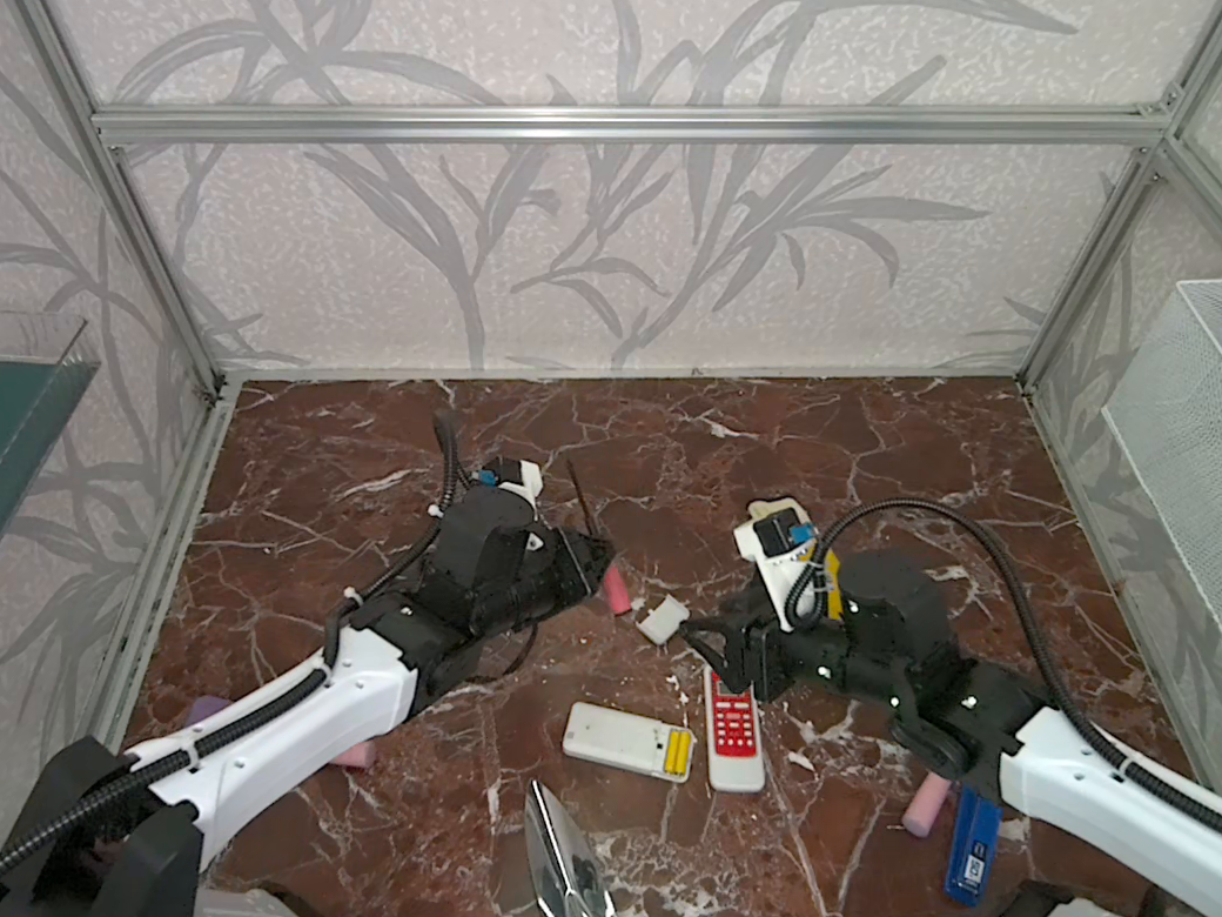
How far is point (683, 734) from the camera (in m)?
0.904
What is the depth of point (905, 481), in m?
1.140
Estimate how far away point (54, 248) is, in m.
0.945
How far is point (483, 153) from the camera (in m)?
1.030
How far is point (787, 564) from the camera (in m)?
0.703
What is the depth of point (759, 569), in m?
0.706
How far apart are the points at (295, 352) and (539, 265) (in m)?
0.392
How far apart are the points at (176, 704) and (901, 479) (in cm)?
91.6
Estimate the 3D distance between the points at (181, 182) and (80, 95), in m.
0.142
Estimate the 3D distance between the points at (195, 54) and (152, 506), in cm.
56.9
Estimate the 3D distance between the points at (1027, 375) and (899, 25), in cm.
58.6
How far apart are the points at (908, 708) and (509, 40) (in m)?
0.761
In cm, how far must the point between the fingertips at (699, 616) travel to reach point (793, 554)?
13.3
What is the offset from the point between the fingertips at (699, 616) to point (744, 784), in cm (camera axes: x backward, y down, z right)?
-7.8, 18.4, 5.5
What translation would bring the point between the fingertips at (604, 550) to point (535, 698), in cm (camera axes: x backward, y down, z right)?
-10.1, 17.2, -7.3
